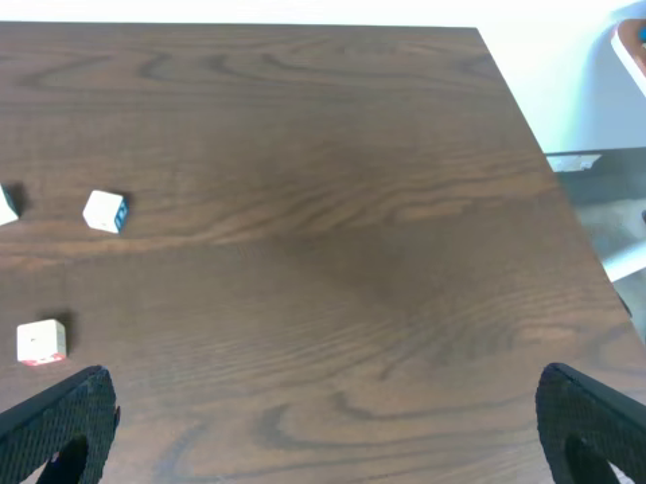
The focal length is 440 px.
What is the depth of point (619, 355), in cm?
52.4
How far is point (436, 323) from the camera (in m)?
0.494
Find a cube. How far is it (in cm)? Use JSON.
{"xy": [41, 335], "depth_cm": 37.9}
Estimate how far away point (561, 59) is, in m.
0.917
